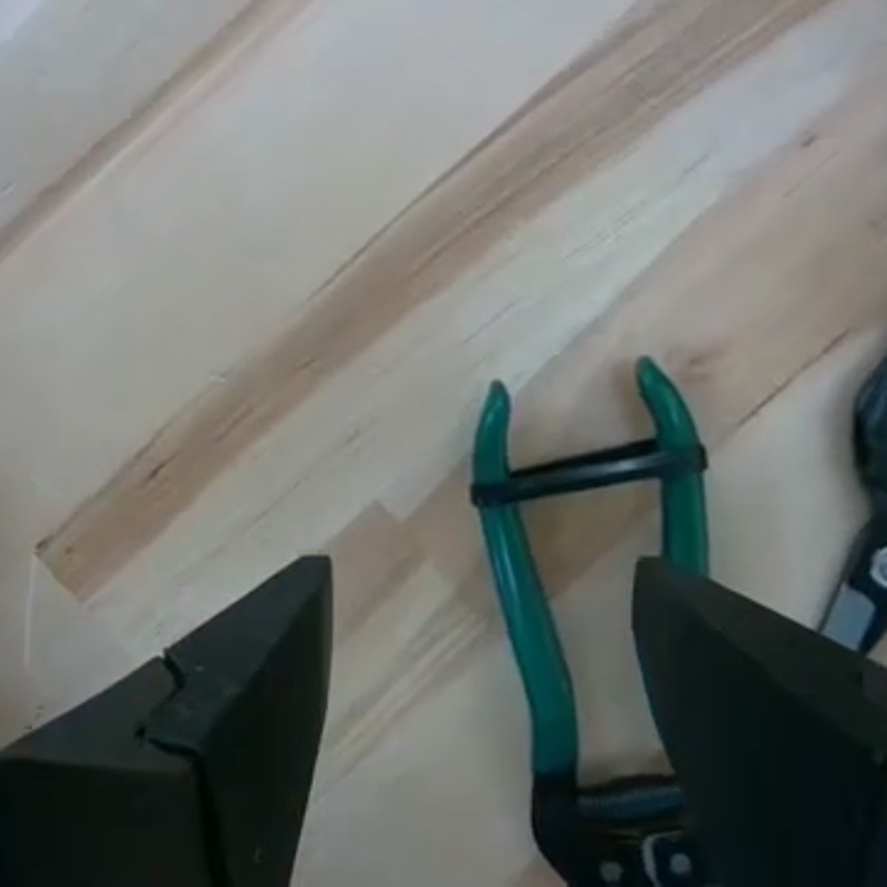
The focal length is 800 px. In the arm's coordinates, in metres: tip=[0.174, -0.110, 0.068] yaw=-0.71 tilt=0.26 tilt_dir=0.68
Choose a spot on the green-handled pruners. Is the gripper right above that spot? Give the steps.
Green-handled pruners: pixel (526, 617)
Spot straight below the gripper: (445, 506)
Offset right in the picture ≈ 0.016 m
Offset up in the picture ≈ -0.022 m
Picture right, in the arm's axes = (cos(yaw), sin(yaw)) = (cos(-0.71), sin(-0.71)) = (0.758, -0.652)
Picture up, in the arm's axes = (-sin(yaw), cos(yaw)) = (0.652, 0.758)
Move = offset right · picture right + offset up · picture up = 0.016 · (0.758, -0.652) + (-0.022) · (0.652, 0.758) = (-0.002, -0.027) m
Target = tip + move = (0.174, -0.110) + (-0.002, -0.027) = (0.172, -0.137) m
Length of the move = √((-0.002)² + (-0.027)²) = 0.027 m
Lined up (within 0.02 m)? 0.027 ≥ 0.02, so no
